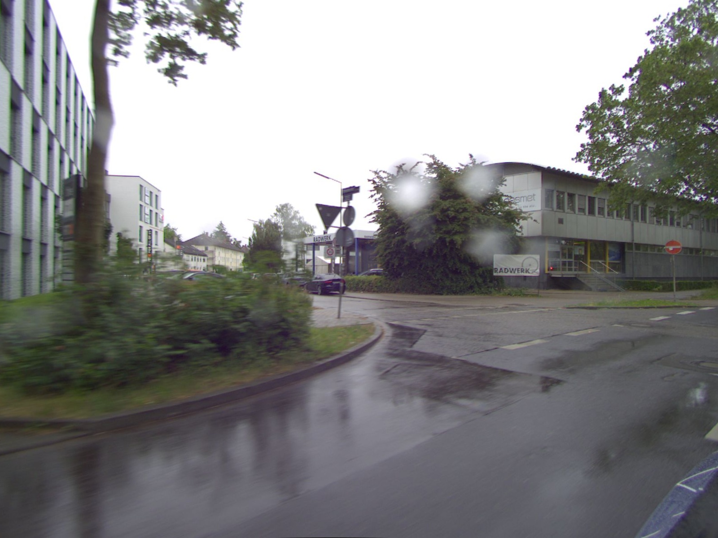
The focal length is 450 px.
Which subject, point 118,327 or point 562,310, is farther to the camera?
point 562,310

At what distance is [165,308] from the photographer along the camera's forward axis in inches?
252

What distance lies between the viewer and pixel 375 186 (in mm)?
29050

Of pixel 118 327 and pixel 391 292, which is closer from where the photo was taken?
pixel 118 327

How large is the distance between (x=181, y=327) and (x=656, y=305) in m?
19.4

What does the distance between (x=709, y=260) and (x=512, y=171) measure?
31.8 m

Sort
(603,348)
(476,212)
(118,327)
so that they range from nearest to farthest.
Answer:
(118,327)
(603,348)
(476,212)

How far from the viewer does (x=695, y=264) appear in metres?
49.8

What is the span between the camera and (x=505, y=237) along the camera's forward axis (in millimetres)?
27556

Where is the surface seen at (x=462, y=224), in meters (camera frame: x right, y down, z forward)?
(5.86, -2.44, 25.73)

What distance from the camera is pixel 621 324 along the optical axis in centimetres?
1208

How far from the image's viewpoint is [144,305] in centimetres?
583

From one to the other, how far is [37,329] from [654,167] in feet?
97.0

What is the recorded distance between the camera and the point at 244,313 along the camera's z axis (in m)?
6.52

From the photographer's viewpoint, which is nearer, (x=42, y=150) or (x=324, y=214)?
(x=324, y=214)

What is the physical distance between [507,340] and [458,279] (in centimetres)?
1817

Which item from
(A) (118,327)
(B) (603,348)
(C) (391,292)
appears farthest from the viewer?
(C) (391,292)

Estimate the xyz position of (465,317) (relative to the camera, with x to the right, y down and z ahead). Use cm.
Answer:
(308, 134, 1316)

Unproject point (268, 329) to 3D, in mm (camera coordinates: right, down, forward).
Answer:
(-1326, 845, 6417)

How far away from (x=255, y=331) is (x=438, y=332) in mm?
4777

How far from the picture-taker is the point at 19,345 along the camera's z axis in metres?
4.77

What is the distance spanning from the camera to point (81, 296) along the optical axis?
581cm

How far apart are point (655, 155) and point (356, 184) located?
24.4 meters
